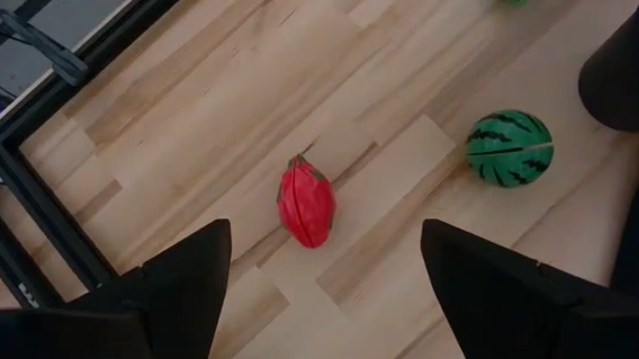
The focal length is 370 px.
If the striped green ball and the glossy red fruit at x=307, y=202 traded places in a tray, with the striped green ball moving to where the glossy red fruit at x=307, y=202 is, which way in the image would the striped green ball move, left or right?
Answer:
Left.
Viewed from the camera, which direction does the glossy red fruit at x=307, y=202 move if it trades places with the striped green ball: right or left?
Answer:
Right.
